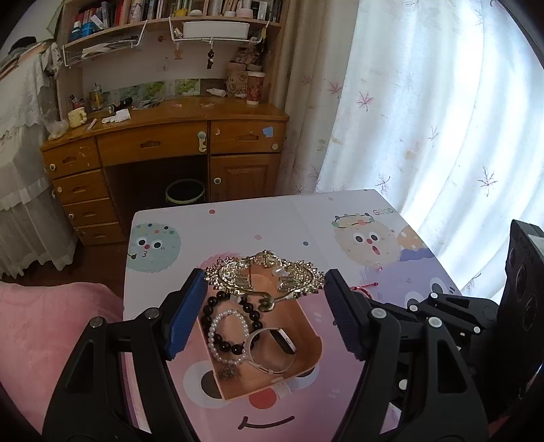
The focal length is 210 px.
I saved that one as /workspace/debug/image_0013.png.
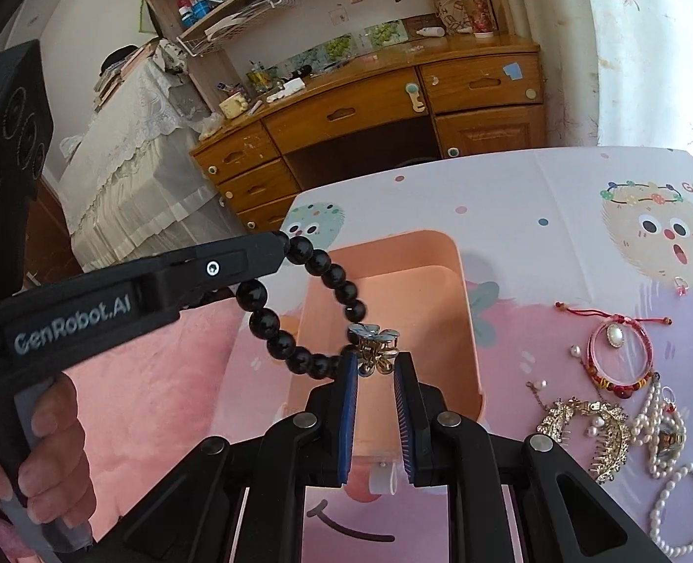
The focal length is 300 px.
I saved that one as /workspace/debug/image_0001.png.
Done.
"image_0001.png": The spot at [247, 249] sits 12.0cm from the camera.
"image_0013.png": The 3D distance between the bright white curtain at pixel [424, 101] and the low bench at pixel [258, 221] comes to 50.2cm.
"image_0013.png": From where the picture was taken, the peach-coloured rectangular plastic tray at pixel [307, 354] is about 22.4cm away.
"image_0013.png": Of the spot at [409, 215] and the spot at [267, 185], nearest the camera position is the spot at [409, 215].
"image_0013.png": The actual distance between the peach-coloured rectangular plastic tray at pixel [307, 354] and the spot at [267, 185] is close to 90.6cm.
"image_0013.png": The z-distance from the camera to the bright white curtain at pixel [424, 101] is 34.5cm.
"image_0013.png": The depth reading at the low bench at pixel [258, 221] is 42.6cm.
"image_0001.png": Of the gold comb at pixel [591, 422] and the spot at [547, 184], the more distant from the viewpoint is the spot at [547, 184].
